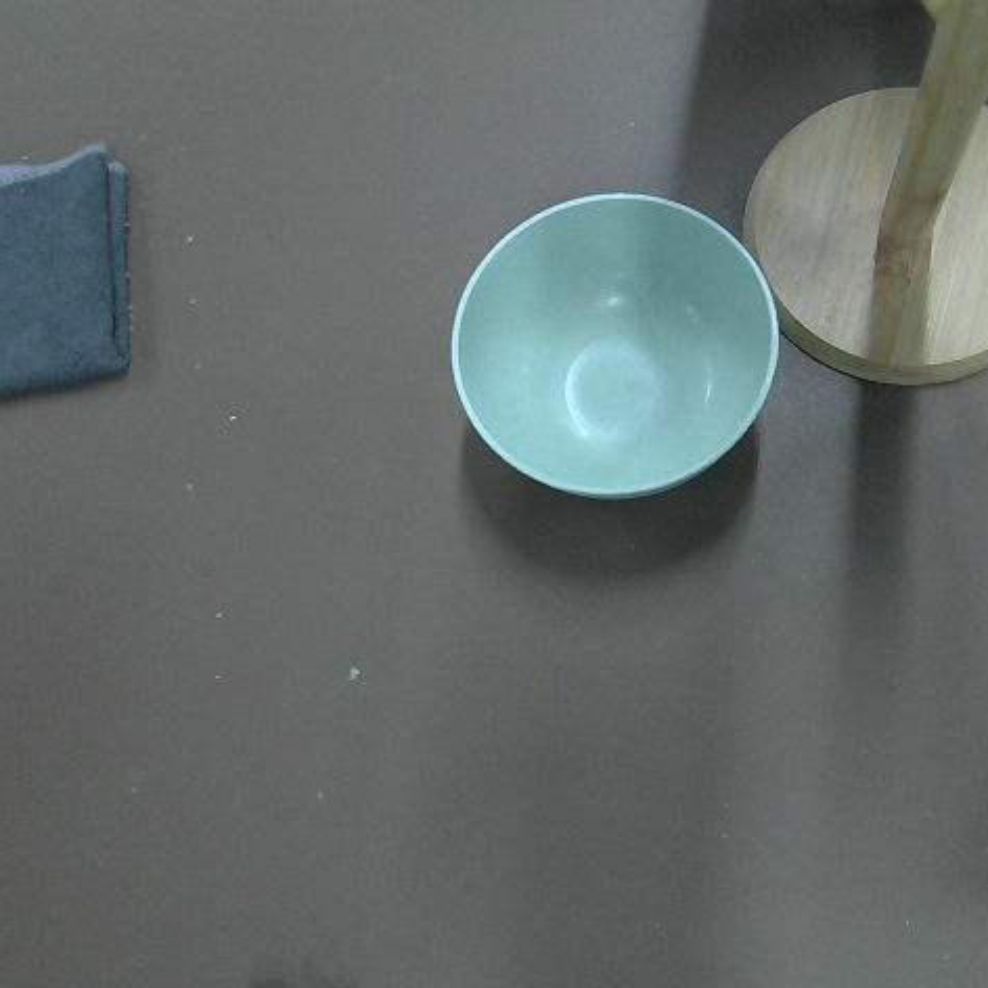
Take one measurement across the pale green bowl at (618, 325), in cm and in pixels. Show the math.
True size ≈ 13.1 cm
Opposite edges: (453, 346), (777, 346)
Apparent size = 777 - 453 = 324 px
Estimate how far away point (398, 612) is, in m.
0.43
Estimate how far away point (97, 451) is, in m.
0.46
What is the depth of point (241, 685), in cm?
42.3
